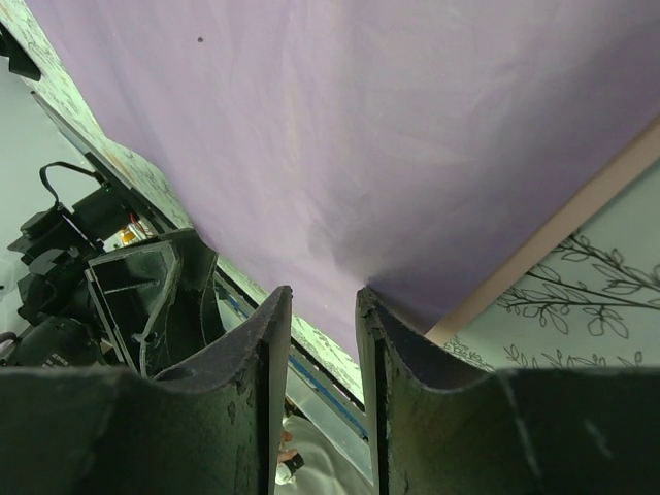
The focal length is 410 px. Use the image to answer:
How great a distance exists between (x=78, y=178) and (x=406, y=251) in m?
0.89

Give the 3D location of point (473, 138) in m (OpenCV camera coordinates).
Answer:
(0.025, -0.019, 0.070)

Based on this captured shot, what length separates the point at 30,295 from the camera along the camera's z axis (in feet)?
1.20

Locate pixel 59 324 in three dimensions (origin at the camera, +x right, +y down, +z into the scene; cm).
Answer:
(-22.4, 6.3, 33.3)

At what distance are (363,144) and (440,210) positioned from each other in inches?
0.93

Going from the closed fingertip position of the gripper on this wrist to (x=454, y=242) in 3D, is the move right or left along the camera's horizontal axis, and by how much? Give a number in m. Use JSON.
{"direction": "right", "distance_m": 0.031}

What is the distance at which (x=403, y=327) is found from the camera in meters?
0.10

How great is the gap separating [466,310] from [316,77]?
70 millimetres

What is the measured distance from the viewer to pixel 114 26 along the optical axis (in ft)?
0.55

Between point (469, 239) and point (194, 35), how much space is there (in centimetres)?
10.0

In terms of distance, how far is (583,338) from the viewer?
0.08 meters

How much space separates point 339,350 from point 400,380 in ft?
0.60

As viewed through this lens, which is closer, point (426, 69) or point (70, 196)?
point (426, 69)

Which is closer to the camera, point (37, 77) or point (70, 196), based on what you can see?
point (37, 77)

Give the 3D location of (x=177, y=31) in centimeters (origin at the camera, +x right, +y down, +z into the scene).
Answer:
(-4.8, -6.9, 12.8)

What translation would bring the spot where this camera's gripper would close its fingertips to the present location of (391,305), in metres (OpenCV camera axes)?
(0.025, 0.003, -0.005)

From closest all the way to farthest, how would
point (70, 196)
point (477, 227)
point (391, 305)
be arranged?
1. point (477, 227)
2. point (391, 305)
3. point (70, 196)

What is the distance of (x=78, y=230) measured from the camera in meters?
0.52

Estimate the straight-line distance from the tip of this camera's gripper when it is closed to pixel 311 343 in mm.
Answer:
161

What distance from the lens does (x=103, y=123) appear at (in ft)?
1.06

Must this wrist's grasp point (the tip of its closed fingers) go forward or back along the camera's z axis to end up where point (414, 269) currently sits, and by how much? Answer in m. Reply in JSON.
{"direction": "back", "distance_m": 0.034}

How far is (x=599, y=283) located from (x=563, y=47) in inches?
1.58

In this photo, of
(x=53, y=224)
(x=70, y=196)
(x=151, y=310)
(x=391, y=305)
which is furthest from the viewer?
(x=70, y=196)

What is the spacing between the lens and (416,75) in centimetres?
7.0

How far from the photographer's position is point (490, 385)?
0.04m

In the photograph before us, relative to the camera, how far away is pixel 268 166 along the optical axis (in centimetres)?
14.6

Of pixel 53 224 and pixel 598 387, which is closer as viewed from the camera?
pixel 598 387
